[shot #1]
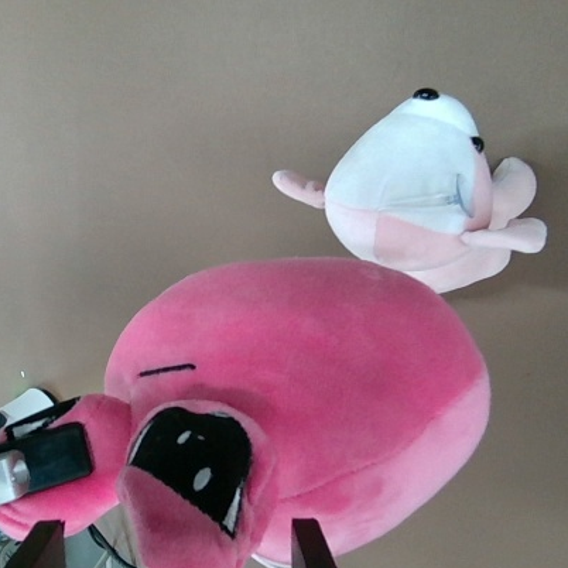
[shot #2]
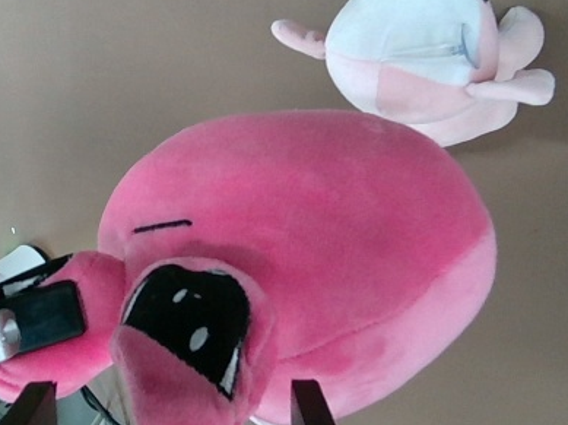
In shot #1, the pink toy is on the right.
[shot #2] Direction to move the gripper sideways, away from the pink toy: left.
